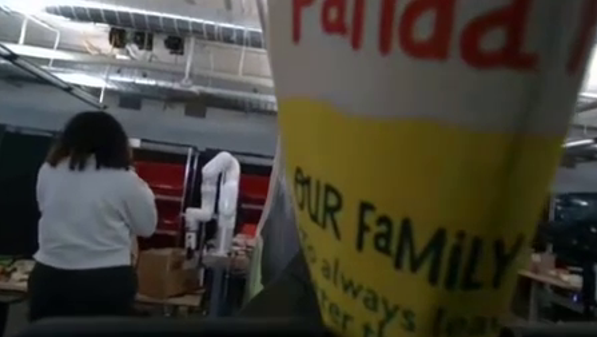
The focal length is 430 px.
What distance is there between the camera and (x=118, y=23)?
4.12m

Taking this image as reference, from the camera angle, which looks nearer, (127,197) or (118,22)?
(127,197)

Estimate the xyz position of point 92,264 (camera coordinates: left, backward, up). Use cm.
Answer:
(94.0, -200.5, -43.7)

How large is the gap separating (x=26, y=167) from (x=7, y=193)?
10.87 inches

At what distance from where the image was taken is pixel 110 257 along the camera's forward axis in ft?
6.64

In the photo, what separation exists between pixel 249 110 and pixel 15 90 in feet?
8.34

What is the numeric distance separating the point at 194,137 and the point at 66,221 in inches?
117.10

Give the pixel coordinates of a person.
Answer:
(90, 221)

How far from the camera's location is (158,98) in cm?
498.2

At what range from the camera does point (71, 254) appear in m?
1.98

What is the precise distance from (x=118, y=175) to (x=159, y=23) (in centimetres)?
250.4

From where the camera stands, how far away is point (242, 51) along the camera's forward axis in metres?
4.61

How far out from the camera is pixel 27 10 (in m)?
3.99

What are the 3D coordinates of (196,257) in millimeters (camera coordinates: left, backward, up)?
(623, -2691, -547)

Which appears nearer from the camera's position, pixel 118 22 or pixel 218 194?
pixel 218 194

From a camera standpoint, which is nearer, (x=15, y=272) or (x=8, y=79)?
(x=15, y=272)

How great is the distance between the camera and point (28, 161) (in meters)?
4.09

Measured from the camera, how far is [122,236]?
2.04 m
